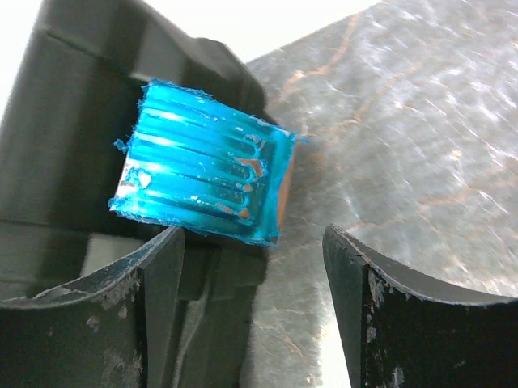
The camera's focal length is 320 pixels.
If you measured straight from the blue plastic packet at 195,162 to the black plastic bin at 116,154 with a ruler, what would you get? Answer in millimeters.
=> 41 mm
